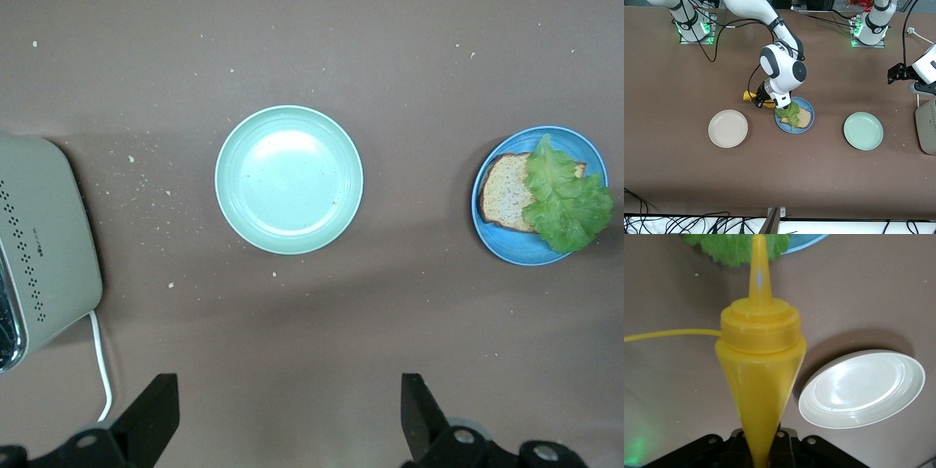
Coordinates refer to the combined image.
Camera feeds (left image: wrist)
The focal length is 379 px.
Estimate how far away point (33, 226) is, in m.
0.401
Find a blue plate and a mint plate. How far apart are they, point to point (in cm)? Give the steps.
Blue plate: pixel (531, 249), depth ≈ 55.8 cm
Mint plate: pixel (290, 179), depth ≈ 52.4 cm
Offset across the image ≈ 37.0 cm
Depth offset = 55.8 - 52.4 = 3.4 cm
Straight-line distance = √(offset across the image² + depth offset²) = √(37.0² + 3.4²) = 37.2 cm
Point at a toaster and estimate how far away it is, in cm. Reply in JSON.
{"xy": [39, 254], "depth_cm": 40.3}
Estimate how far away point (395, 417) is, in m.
0.613
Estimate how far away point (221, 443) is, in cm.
60.5
